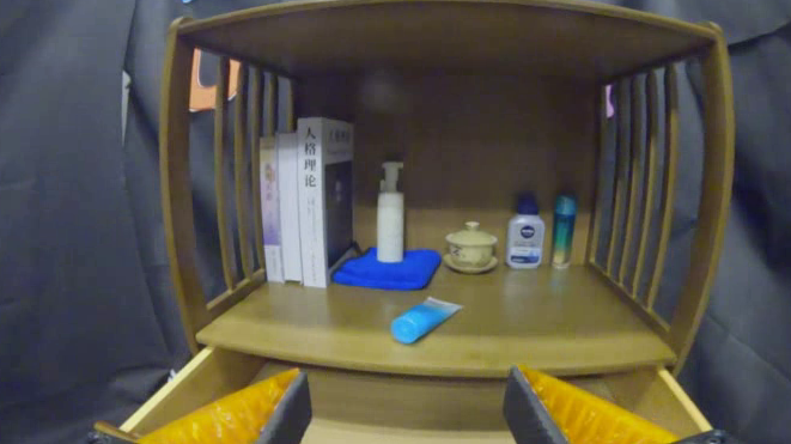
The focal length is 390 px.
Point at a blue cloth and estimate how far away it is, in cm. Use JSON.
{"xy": [363, 271], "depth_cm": 55.0}
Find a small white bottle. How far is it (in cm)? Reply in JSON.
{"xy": [528, 229], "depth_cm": 60.7}
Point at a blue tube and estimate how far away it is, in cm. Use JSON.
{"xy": [421, 318], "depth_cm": 38.5}
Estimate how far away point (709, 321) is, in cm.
72.1
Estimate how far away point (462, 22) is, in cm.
33.5
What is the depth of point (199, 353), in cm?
35.2
